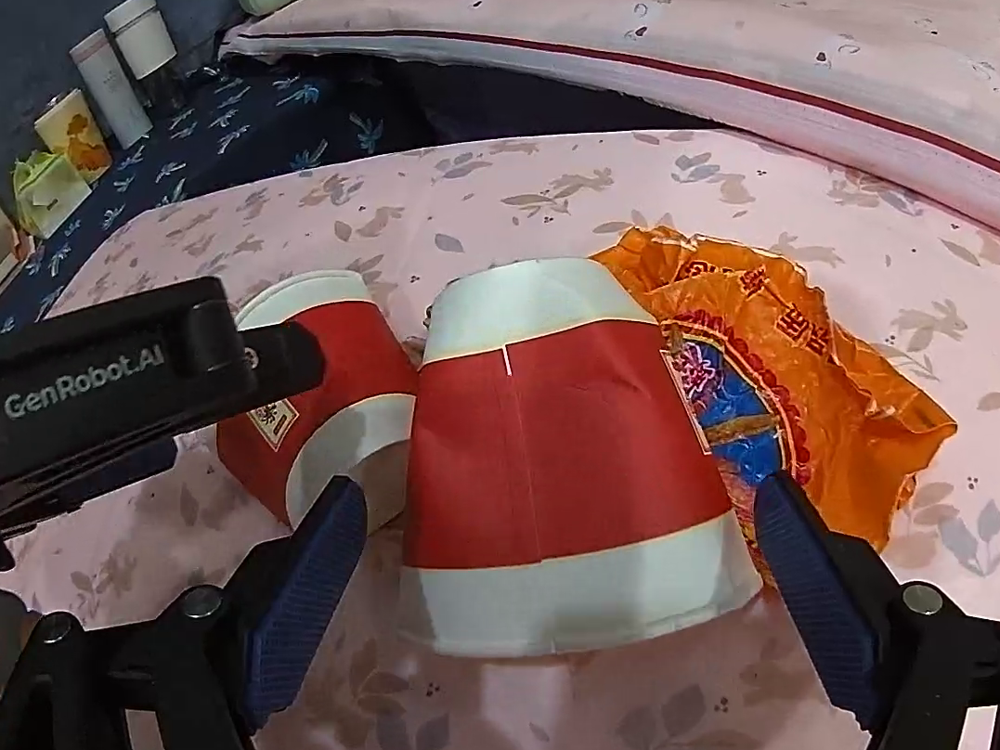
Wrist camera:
(1) Could you tell me whether the flattened red-and-white paper cup would fit into a gap 6.8 inches wide? (Y/N)
Solution: Y.
